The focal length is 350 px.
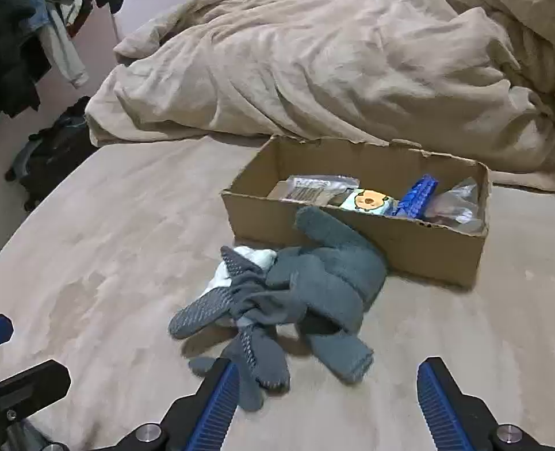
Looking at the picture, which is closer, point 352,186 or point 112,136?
point 352,186

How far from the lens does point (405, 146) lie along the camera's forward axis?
0.358 m

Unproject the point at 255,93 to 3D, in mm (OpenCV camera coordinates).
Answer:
(-39, -204, 521)

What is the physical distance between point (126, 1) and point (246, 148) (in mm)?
2026

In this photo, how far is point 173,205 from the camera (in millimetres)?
474

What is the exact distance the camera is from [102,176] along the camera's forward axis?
600 mm

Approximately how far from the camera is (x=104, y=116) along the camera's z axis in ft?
2.286

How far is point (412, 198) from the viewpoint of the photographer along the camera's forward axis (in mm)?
308

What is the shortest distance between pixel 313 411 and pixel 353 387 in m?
0.036

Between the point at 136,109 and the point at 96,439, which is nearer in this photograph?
the point at 96,439

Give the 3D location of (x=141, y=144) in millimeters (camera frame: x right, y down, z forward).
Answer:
(-279, -169, 673)

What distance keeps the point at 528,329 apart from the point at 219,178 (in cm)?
42.8

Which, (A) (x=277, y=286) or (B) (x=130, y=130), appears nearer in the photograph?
(A) (x=277, y=286)

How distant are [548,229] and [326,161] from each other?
0.284 m

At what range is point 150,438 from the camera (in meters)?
0.071

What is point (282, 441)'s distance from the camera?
22.6 cm

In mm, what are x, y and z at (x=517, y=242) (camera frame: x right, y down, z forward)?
(261, 12, 324)

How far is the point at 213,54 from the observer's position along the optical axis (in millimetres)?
550

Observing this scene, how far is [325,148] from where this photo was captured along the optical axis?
40.7 centimetres

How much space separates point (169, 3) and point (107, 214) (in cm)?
238.5

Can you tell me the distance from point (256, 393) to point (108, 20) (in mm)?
2052

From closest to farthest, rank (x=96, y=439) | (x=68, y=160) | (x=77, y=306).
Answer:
1. (x=96, y=439)
2. (x=77, y=306)
3. (x=68, y=160)

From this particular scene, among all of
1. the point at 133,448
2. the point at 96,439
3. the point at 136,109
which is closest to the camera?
the point at 133,448
